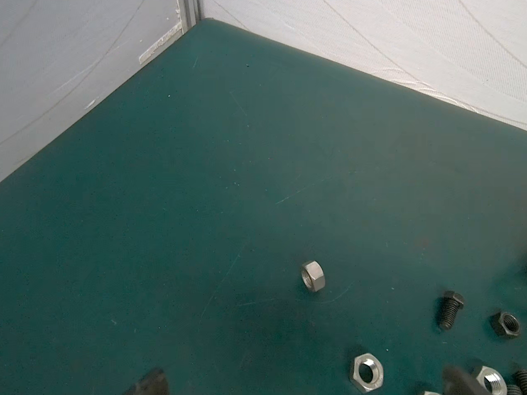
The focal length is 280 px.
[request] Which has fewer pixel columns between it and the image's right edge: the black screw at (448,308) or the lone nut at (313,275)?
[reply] the black screw
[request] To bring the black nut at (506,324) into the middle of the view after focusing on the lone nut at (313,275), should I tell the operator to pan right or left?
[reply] right
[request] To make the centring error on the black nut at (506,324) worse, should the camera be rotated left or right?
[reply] left
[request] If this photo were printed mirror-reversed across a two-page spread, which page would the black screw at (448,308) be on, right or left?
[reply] left
